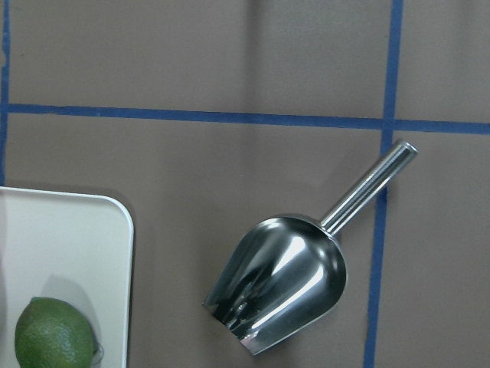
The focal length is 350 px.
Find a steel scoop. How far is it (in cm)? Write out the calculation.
Pixel: (283, 277)
Opposite edges: (230, 329), (413, 147)
Apparent size = √((413 − 230)² + (329 − 147)²) = 258 px
True size ≈ 23.2 cm
Depth = focal length × true size ÷ apparent size = 350 × 23.2 ÷ 258 = 31.5 cm
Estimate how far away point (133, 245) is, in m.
0.370
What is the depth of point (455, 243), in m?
0.322
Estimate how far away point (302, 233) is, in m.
0.308
